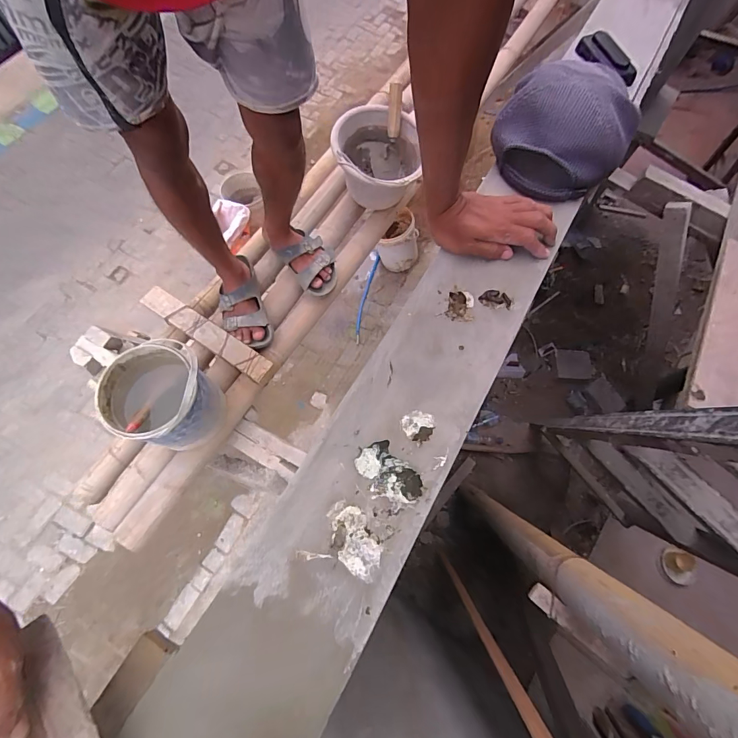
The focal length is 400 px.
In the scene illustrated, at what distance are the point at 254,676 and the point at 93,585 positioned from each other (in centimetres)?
216.0

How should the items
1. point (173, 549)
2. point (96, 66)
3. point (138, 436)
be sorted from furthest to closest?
point (173, 549), point (138, 436), point (96, 66)

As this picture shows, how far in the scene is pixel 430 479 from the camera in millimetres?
392

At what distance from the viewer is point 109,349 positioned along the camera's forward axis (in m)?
1.032

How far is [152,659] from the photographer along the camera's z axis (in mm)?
365

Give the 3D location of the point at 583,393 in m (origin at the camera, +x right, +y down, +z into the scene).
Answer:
(1.070, 0.123, 1.962)

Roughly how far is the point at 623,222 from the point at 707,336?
6.241ft

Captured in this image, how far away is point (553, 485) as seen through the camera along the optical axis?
1.844m

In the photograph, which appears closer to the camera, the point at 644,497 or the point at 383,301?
the point at 644,497

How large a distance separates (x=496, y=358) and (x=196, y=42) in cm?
56.9

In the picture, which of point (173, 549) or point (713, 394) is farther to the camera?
point (173, 549)

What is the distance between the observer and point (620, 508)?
1485 mm

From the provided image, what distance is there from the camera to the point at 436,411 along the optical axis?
42.2 cm

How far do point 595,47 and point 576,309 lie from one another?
180.5 cm

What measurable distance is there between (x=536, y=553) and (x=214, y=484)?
182.3 cm

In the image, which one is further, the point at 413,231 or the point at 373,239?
the point at 413,231

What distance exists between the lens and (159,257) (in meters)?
2.537

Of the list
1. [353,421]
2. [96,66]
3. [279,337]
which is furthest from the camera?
[279,337]

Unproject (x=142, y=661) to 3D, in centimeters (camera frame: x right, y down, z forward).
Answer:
(-20.3, 26.4, 36.4)

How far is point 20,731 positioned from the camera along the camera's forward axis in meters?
0.278

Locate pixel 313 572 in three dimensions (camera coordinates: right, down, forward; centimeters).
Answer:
(-5.0, 18.6, 36.6)

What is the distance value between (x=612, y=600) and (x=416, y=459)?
0.388 metres

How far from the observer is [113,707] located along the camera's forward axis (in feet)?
1.132
